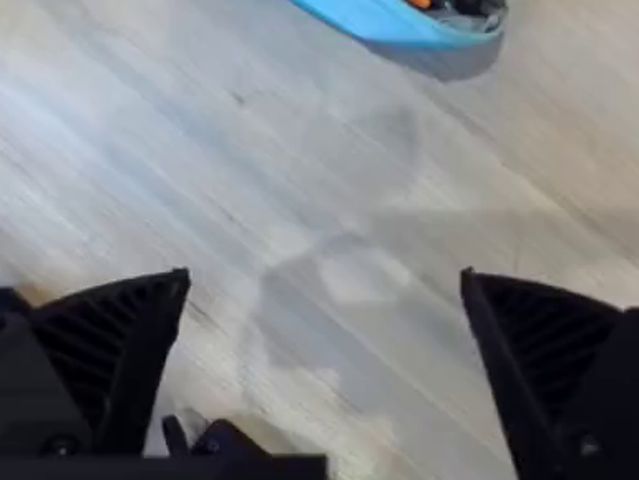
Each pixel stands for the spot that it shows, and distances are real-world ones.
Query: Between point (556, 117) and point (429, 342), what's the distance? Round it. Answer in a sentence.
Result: A string stretched from point (556, 117) to point (429, 342) would measure 16 centimeters.
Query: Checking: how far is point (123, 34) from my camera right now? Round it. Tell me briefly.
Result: The z-distance from the camera to point (123, 34) is 39 centimeters.
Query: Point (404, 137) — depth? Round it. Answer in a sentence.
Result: From the viewpoint of this photo, point (404, 137) is 38 centimeters away.
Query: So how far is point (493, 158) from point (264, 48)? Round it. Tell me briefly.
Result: Straight-line distance, point (493, 158) to point (264, 48): 16 centimeters.
